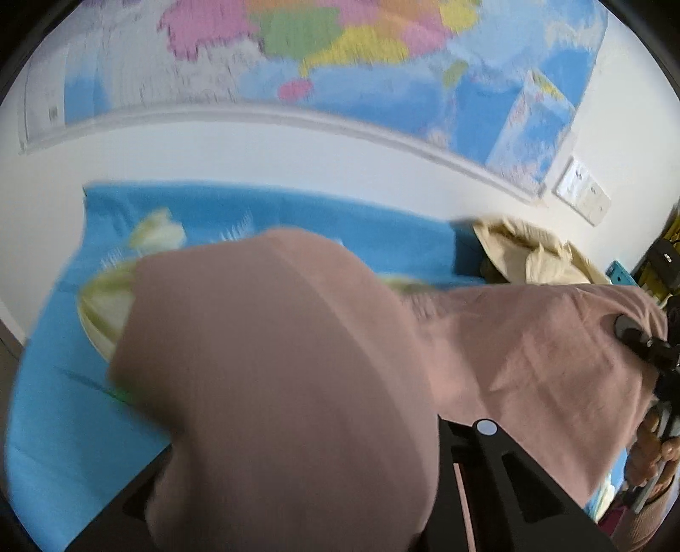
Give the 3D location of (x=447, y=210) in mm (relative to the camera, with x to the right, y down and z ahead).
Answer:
(161, -122, 363)

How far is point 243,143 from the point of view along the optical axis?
255mm

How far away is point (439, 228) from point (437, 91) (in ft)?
0.670

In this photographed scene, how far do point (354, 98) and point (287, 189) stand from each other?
0.466 ft

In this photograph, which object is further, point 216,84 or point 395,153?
point 395,153

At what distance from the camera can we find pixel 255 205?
305 mm

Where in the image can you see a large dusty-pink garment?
(272, 365)

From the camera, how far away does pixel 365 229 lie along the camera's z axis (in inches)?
13.62

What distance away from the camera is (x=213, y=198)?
289mm

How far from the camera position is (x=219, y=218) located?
303mm

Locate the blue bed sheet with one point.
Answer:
(55,408)

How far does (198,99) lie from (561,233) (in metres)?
0.675

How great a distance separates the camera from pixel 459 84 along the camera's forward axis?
21.7cm

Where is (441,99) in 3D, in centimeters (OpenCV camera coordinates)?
(12.0, -23.1, 23.6)

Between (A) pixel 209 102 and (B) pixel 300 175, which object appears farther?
(B) pixel 300 175

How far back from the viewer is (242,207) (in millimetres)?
303

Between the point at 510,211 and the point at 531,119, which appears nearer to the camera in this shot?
the point at 531,119

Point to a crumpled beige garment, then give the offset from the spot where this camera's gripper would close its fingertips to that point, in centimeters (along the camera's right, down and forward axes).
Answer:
[536,255], offset (27.4, -8.5, 16.1)

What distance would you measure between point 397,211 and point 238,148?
0.227 m

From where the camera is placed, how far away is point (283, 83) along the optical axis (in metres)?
0.210
